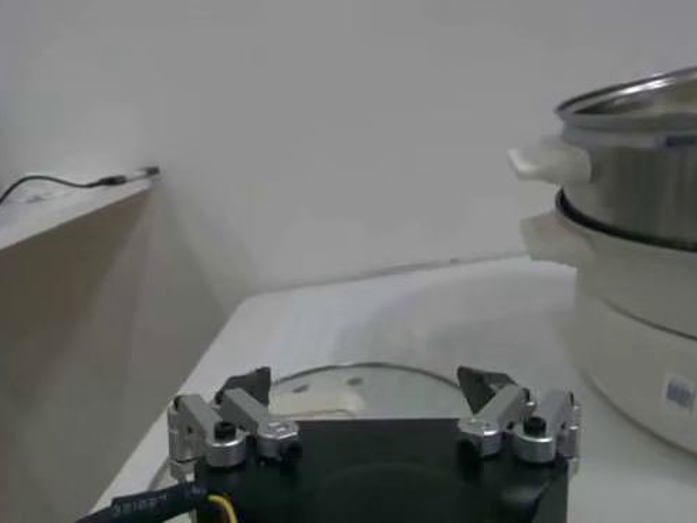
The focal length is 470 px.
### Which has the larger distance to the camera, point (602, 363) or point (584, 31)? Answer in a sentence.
From the camera's viewpoint, the farther of point (602, 363) and point (584, 31) is point (584, 31).

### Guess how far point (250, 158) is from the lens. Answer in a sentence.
The scene depth at point (250, 158) is 26.8 in.

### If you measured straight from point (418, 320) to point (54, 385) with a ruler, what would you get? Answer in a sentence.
distance from point (418, 320) to point (54, 385) is roughly 29.1 in

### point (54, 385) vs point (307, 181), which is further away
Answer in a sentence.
Looking at point (54, 385) and point (307, 181), the one further back is point (54, 385).

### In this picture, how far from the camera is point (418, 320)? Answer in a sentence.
Looking through the camera, point (418, 320) is about 21.6 in away.

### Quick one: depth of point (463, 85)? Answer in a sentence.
The depth of point (463, 85) is 24.0 in.

